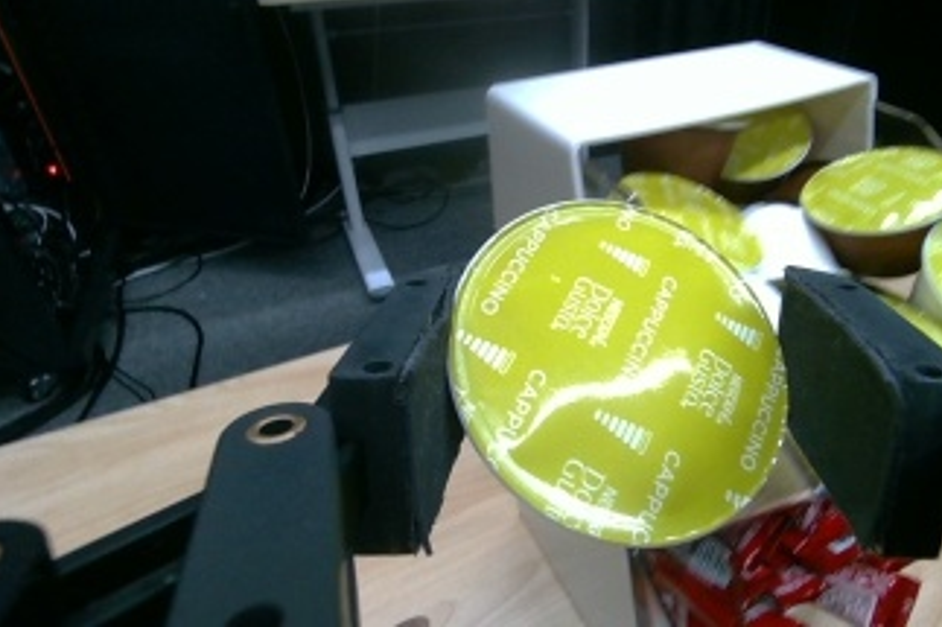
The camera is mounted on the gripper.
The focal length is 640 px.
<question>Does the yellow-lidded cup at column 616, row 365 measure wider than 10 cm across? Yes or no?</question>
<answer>no</answer>
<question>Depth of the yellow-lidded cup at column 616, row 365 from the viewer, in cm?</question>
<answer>7.9 cm</answer>
